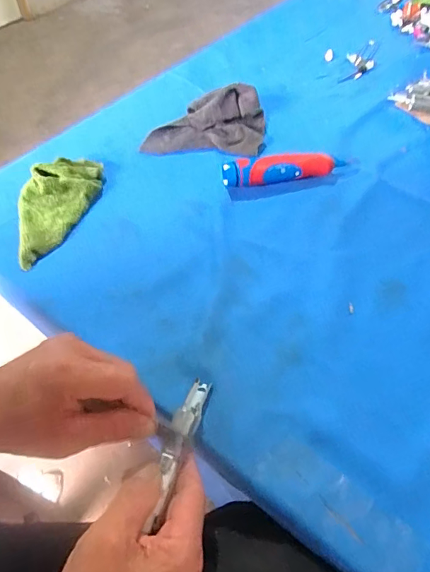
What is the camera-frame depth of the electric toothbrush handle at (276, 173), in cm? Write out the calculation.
Opposite edges: (222, 175), (344, 161)
Physical span across the line of sight ~ 14.4 cm
Span in the image = sqrt((344 - 222)**2 + (175 - 161)**2) = 123 px
Focal length ~ 430 px
Depth = focal length * physical span / span in the image = 430 * 14.4 / 123 = 50.3 cm
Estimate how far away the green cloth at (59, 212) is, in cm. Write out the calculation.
Opposite edges: (100, 163), (19, 264)
Physical span across the line of sight ~ 14.3 cm
Span in the image = sqrt((100 - 19)**2 + (264 - 163)**2) = 129 px
Depth = focal length * physical span / span in the image = 430 * 14.3 / 129 = 47.7 cm
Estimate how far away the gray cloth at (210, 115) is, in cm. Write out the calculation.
Opposite edges: (143, 141), (263, 143)
Physical span across the line of sight ~ 15.6 cm
Span in the image = sqrt((263 - 143)**2 + (143 - 141)**2) = 120 px
Depth = focal length * physical span / span in the image = 430 * 15.6 / 120 = 55.9 cm
